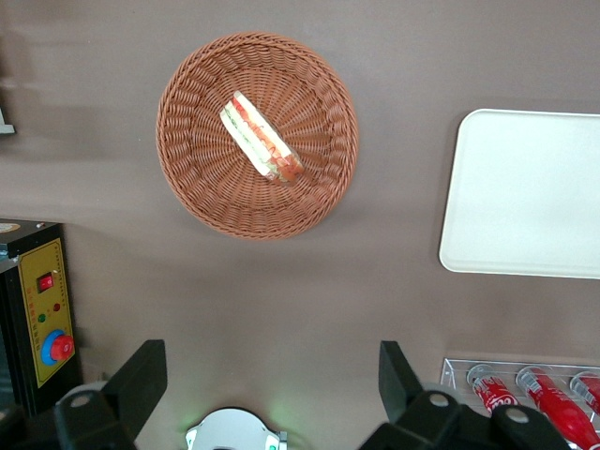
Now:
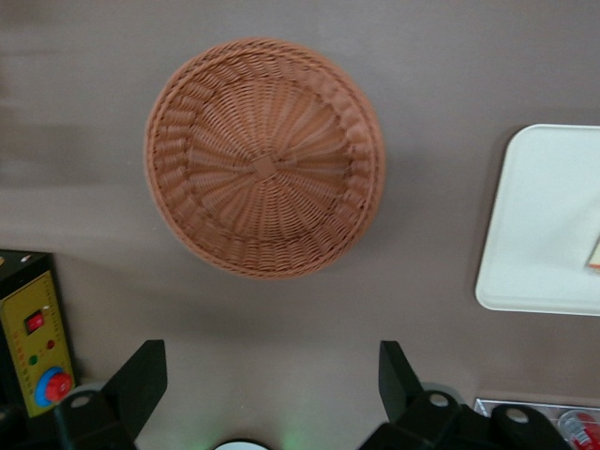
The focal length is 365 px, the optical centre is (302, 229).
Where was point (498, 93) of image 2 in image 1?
[449, 83]
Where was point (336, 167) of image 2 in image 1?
[318, 144]
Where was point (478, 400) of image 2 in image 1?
[446, 360]
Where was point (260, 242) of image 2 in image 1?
[253, 210]
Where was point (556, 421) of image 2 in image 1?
[515, 376]
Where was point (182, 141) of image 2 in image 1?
[187, 119]
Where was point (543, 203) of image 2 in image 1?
[491, 176]
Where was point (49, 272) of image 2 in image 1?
[59, 239]
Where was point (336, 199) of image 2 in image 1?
[318, 171]
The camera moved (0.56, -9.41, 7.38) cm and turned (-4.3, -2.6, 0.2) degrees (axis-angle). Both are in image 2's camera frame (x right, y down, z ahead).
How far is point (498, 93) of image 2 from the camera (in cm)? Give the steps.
Match in image 1: (449, 83)
Lens distortion: small
Without the rotation = (449, 83) rotated by (4.3, 2.6, -0.2) degrees = (474, 46)
Disparity in y = 46 - 93 = -47 px
Pixels from centre = 46 - 229 = -183 px
Depth = (focal length * move down - pixels from centre * move ahead) / disparity = (365 * (-9.41) - (-183) * 7.38) / (-47) = (-3434.65 - (-1350.54)) / (-47) = -2084.11 / (-47) = 44.3 cm
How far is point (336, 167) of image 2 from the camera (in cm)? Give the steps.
Match in image 1: (318, 144)
Lens distortion: small
Without the rotation = (318, 144) rotated by (4.3, 2.6, -0.2) degrees = (335, 114)
Disparity in y = 114 - 167 = -53 px
Pixels from centre = 114 - 229 = -115 px
Depth = (focal length * move down - pixels from centre * move ahead) / disparity = (365 * (-9.41) - (-115) * 7.38) / (-53) = (-3434.65 - (-848.7)) / (-53) = -2585.95 / (-53) = 48.8 cm
